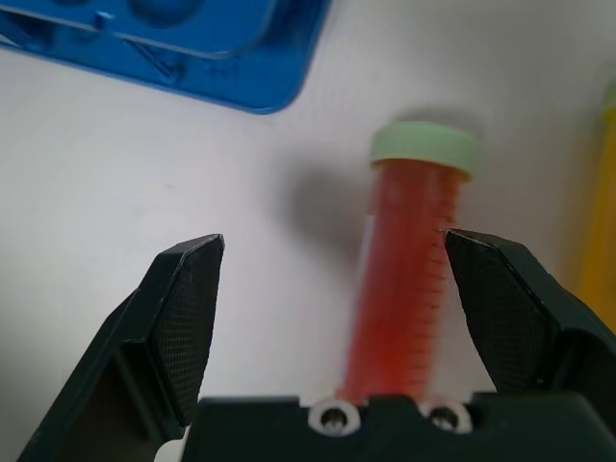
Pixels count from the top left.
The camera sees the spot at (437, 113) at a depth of thirteen centimetres.
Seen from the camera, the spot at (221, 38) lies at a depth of ten centimetres.
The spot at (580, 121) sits twelve centimetres from the camera.
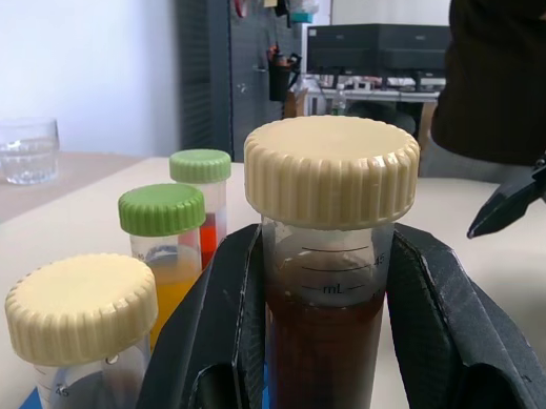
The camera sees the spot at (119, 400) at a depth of eleven centimetres.
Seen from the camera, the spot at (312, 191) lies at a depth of seven centimetres.
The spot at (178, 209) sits sixteen centimetres from the camera.
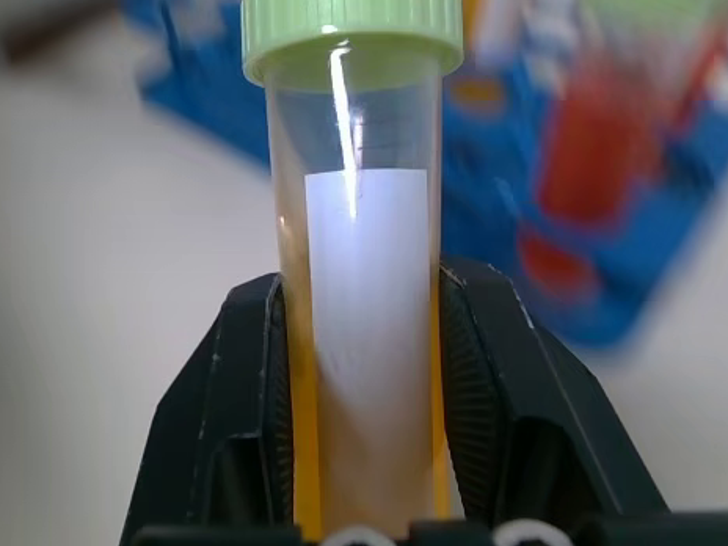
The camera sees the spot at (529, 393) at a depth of seven centimetres.
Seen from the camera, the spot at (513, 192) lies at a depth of twenty centimetres.
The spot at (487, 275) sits nine centimetres from the camera.
